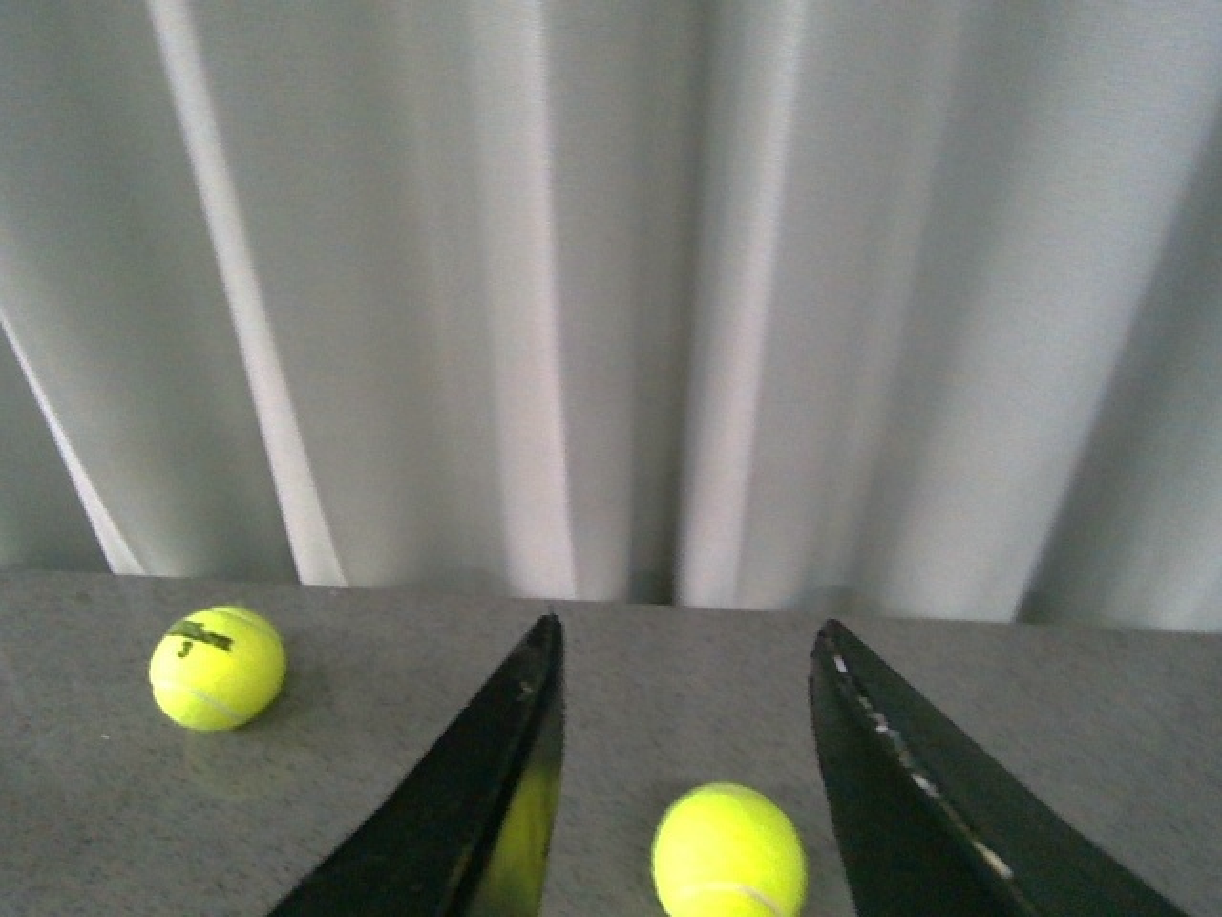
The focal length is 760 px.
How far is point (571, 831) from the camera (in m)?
0.385
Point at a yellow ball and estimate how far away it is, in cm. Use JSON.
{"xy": [728, 853], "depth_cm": 31.5}
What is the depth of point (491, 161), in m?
0.381
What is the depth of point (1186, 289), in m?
0.432
